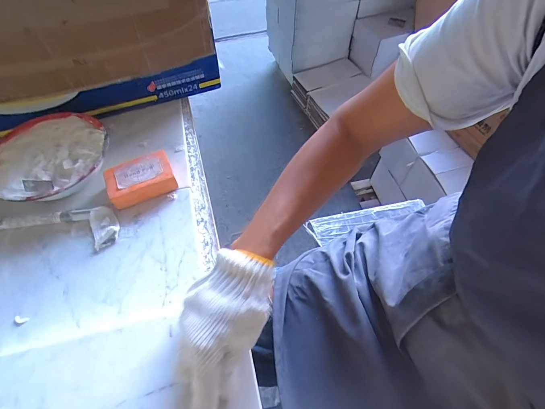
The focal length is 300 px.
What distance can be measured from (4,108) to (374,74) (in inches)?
59.16

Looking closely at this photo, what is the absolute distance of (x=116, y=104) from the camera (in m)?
0.546

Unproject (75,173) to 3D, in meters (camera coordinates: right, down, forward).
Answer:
(-0.280, -0.044, 0.426)

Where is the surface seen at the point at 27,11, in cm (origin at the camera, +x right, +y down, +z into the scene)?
(-33.7, -26.5, 41.3)

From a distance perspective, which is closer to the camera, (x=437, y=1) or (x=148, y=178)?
(x=148, y=178)

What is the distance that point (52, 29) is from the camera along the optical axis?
17.17 inches

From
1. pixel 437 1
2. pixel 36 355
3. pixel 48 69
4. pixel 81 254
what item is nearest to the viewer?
pixel 36 355

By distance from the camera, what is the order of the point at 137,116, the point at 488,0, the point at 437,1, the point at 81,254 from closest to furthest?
the point at 488,0 → the point at 81,254 → the point at 137,116 → the point at 437,1

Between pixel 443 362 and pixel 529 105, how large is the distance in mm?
245

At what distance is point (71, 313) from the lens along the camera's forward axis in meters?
0.361

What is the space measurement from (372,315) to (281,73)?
185.8 cm

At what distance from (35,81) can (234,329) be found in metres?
0.504

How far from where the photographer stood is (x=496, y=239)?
0.641 ft

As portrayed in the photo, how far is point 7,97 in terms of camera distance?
48.1 centimetres

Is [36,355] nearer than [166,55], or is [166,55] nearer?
[36,355]

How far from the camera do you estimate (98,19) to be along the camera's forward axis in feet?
1.452

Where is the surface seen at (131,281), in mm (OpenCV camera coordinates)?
(-179, 97, 379)

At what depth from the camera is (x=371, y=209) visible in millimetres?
631

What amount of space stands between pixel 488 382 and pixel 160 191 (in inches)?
17.29

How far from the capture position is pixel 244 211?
55.88 inches

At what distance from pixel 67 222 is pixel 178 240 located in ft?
0.526

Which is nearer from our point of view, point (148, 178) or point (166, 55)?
point (148, 178)

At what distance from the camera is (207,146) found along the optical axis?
1650 millimetres
